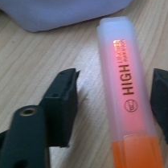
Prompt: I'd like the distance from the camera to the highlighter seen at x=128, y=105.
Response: The depth is 93 mm.

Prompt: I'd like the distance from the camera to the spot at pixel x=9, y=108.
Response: The depth is 116 mm.

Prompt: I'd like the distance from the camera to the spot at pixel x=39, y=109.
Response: The depth is 75 mm.

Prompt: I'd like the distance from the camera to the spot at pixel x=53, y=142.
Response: The depth is 80 mm.

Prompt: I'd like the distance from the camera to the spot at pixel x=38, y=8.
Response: The depth is 117 mm.

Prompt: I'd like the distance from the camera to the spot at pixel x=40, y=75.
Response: The depth is 122 mm.

